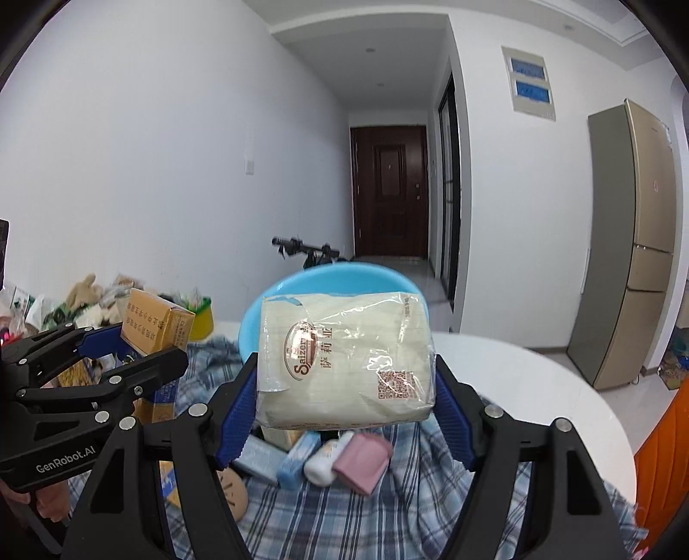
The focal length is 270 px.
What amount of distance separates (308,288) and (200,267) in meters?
0.776

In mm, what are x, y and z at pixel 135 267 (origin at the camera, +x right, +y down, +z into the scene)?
(-715, -69, 705)

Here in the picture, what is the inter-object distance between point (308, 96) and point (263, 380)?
2694 mm

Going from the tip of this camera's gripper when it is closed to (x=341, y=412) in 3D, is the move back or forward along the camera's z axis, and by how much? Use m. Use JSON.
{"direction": "back", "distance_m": 0.037}

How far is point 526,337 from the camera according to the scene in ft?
5.042

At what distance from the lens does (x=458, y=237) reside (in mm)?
2410

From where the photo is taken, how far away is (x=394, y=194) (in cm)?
393.6

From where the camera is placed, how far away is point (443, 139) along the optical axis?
103.00 inches

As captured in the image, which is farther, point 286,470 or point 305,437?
point 305,437

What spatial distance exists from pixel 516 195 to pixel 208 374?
169.4 centimetres

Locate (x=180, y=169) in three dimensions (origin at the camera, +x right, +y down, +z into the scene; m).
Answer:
(-0.662, -0.480, 0.852)

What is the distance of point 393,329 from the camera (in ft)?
0.352

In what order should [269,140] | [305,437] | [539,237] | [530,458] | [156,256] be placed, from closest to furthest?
[530,458]
[305,437]
[156,256]
[539,237]
[269,140]

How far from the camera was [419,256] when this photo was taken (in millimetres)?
4181

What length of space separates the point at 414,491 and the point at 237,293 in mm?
1321

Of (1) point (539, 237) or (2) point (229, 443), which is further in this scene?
(1) point (539, 237)

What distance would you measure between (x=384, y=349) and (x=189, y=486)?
85 millimetres

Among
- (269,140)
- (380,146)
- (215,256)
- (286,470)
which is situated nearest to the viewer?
(286,470)

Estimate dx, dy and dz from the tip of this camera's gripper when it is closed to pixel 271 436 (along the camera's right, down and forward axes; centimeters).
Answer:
(-9.4, 15.4, 16.4)

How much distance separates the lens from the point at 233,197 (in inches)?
48.94

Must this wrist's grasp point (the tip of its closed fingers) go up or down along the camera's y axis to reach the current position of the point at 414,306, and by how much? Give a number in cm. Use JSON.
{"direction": "up", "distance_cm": 2.8}

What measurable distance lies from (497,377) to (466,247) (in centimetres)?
127.0

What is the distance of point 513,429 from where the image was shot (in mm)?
60

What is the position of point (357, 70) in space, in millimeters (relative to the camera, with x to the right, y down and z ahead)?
(148, -2297, 2091)

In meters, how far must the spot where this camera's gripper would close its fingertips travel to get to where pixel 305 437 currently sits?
0.229

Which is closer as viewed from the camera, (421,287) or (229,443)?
(229,443)

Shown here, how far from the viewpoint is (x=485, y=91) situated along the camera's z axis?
1.081 metres
